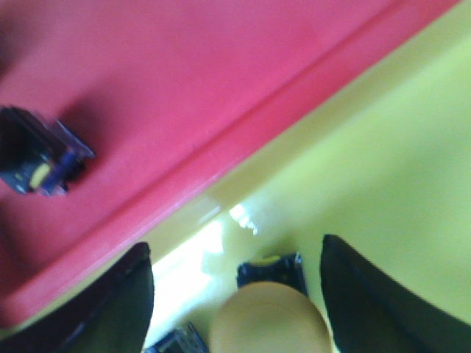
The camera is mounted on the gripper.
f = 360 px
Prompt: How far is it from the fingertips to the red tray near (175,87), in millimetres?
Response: 125 millimetres

